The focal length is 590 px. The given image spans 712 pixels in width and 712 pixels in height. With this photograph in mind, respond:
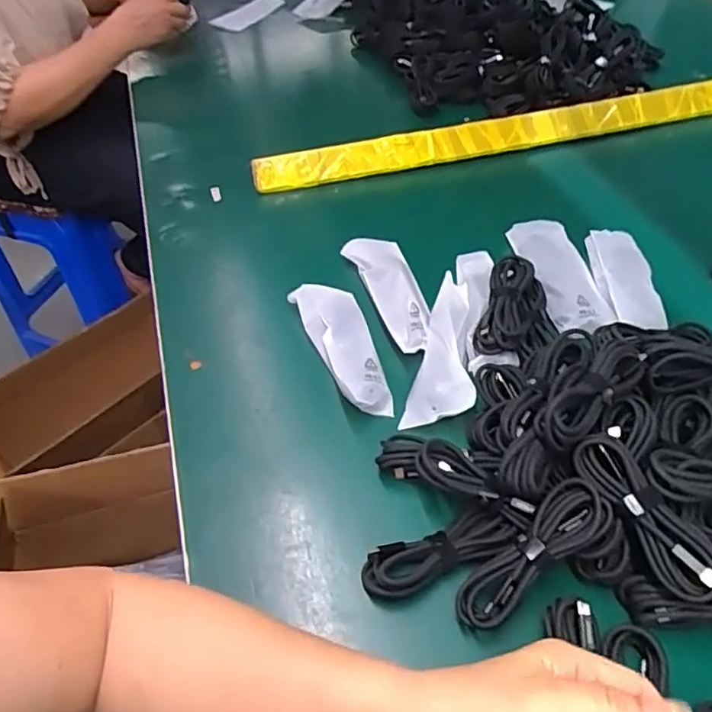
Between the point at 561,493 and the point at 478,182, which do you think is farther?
the point at 478,182

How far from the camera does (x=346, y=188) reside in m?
0.73

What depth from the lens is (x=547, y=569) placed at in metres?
0.39

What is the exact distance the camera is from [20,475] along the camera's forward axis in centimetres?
84.1

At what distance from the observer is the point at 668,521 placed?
354 mm

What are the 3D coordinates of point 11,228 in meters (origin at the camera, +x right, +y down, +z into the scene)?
(-0.647, -0.240, 1.095)

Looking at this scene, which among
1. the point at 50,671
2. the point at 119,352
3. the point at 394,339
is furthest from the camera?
the point at 119,352

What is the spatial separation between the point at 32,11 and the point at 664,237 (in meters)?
0.96

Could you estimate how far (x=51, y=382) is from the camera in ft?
3.51

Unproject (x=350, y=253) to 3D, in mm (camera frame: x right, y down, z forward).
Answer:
(-6, -103, 593)

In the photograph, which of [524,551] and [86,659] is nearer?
[86,659]

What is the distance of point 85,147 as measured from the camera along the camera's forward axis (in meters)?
0.96

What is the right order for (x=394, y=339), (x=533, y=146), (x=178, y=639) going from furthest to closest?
1. (x=533, y=146)
2. (x=394, y=339)
3. (x=178, y=639)

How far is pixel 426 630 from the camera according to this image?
1.243 ft

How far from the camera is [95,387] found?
3.564 feet

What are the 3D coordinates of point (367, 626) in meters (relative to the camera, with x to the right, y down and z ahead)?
(0.007, 0.173, 0.382)

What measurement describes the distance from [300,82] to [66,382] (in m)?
0.69

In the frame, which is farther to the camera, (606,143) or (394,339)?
(606,143)

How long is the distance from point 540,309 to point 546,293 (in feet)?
0.07

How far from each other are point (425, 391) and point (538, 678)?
238 mm

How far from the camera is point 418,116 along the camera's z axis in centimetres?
80.6

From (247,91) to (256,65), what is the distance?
1.89 inches

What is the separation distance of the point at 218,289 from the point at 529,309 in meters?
0.30
